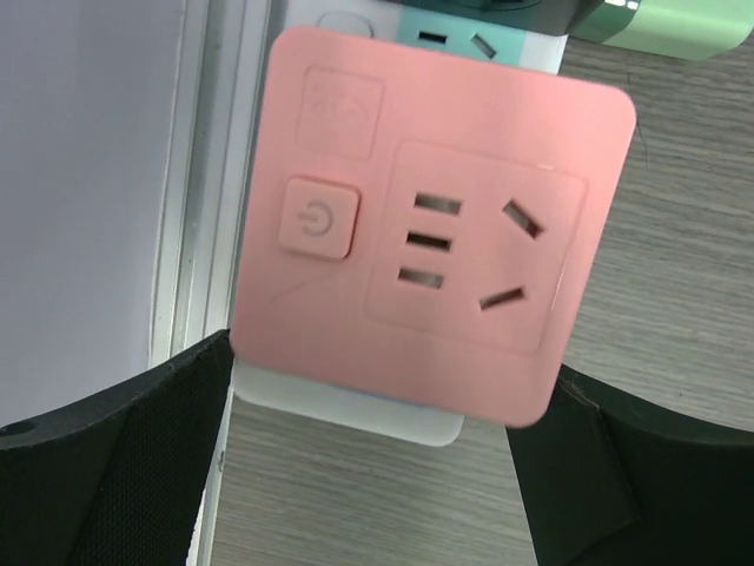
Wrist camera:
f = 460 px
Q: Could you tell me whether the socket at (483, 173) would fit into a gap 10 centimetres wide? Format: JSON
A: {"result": true}
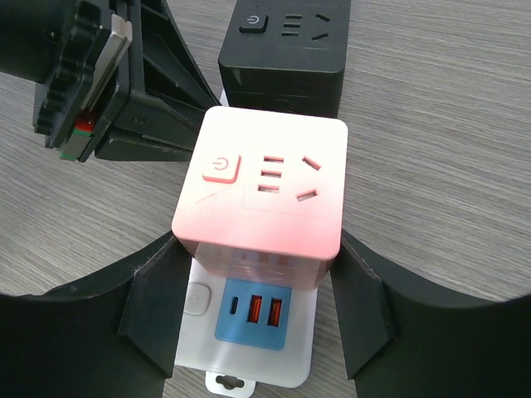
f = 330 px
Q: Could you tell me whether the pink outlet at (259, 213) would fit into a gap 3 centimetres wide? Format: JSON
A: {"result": false}
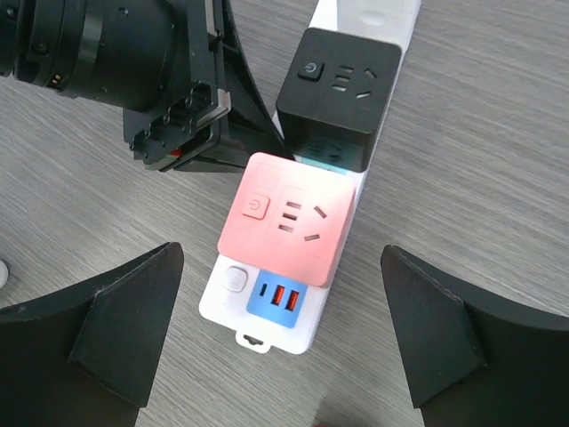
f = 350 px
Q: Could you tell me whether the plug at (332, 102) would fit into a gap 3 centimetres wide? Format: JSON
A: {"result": false}
